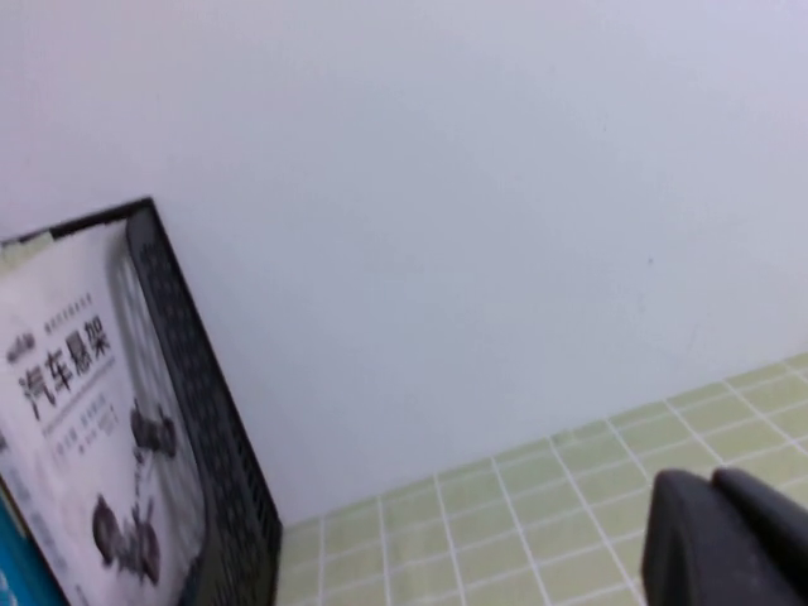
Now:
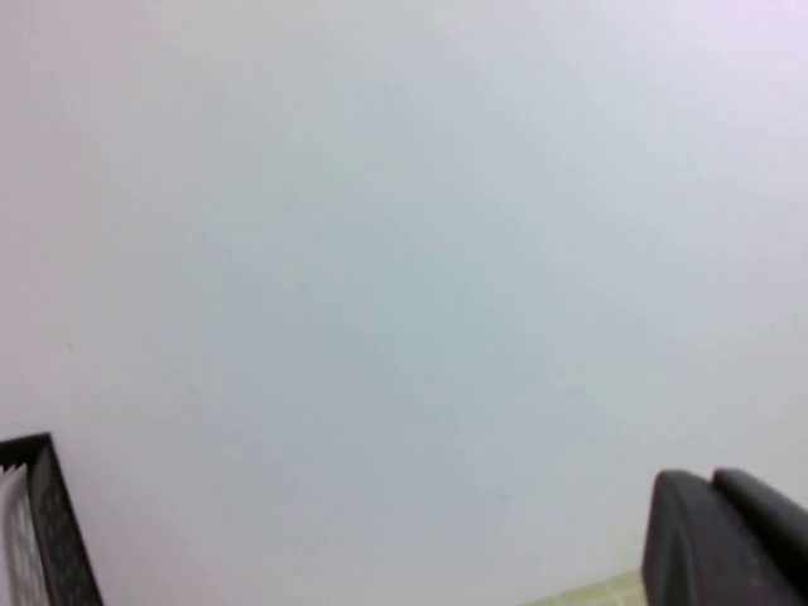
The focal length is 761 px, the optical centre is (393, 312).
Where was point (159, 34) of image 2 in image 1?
out of view
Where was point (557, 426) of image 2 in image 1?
[678, 167]
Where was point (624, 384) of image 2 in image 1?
[757, 107]
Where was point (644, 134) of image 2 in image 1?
out of view
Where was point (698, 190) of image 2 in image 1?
out of view
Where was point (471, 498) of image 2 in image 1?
[582, 262]
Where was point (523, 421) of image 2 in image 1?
[636, 163]
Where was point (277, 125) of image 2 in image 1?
out of view
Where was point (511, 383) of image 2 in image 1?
[618, 116]
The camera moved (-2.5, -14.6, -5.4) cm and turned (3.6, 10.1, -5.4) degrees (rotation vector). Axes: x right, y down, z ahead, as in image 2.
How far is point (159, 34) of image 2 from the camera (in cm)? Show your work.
Same point in image 1: out of view, so can't triangulate
Depth: about 46.2 cm
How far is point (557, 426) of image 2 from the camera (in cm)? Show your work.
Same point in image 1: (678, 167)
Lens distortion: small
Corrected for the turn = (678, 167) rotated by (-3.6, -10.1, 5.4) degrees = (541, 242)
Disparity in y = 242 - 426 = -184 px
Pixels from centre = 242 - 312 = -70 px
Depth = (focal length * move down - pixels from centre * move ahead) / disparity = (761 * (-14.6) - (-70) * (-5.4)) / (-184) = (-11110.6 - 378) / (-184) = -11488.6 / (-184) = 62.4 cm
